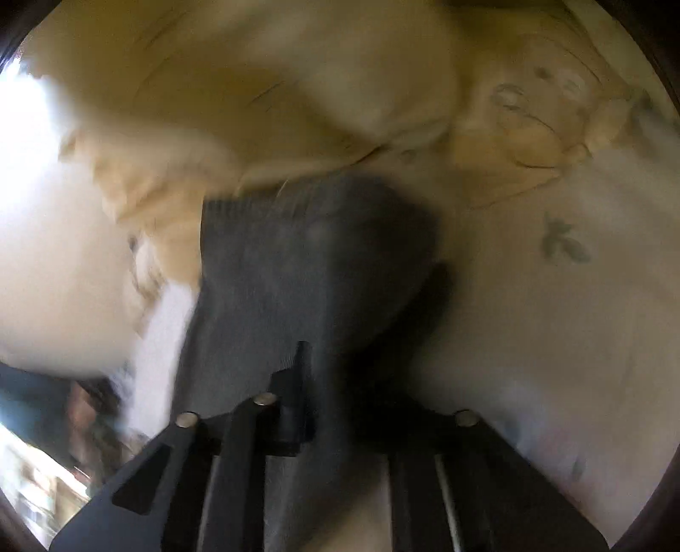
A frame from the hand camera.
Of the spot at pixel (280,397) and the spot at pixel (145,254), the one nearer the lens is the spot at pixel (280,397).
Of the spot at pixel (130,330) and the spot at pixel (398,397), the one nearer the lens is the spot at pixel (398,397).
Of the spot at pixel (218,423) and the spot at pixel (225,478), the one nearer the lens is the spot at pixel (225,478).
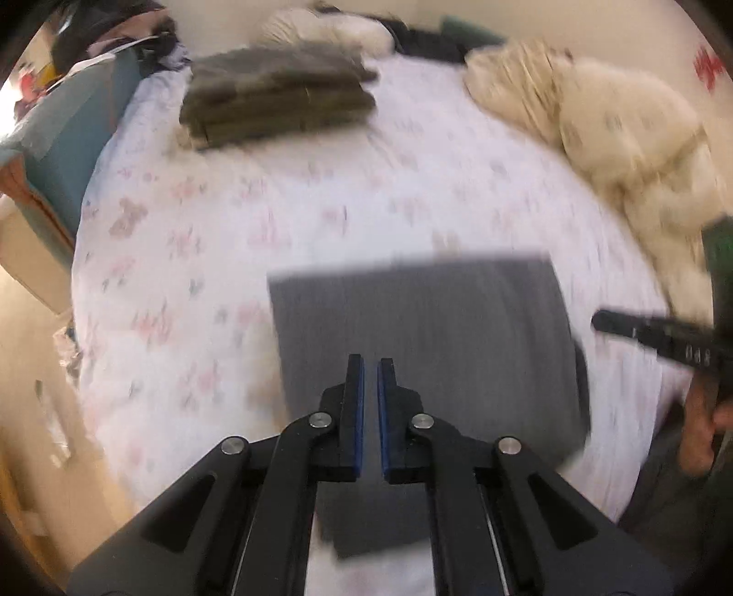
Of the spot at pixel (216,139) and the spot at pixel (412,78), the one nearer the lens is the spot at pixel (216,139).
Of the spot at pixel (402,92) and the spot at pixel (358,179), the one nearer the lens is the spot at pixel (358,179).
Of the spot at pixel (427,430) and the spot at pixel (347,85), the one nearer the lens is the spot at pixel (427,430).
